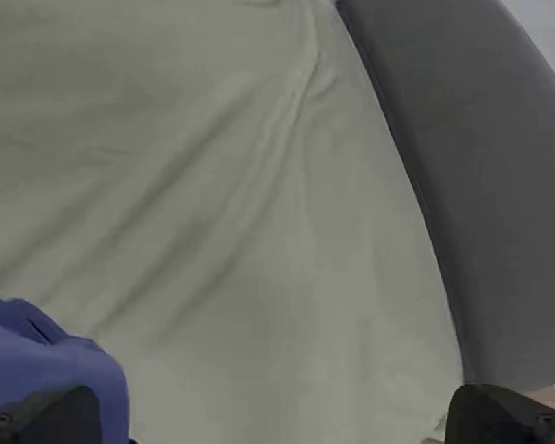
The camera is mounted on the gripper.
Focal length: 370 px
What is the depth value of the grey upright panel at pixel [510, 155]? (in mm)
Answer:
Approx. 802 millimetres
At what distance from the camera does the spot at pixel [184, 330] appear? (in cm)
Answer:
Approx. 29.3 centimetres
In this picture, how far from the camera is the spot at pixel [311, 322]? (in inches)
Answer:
Approx. 16.6 inches
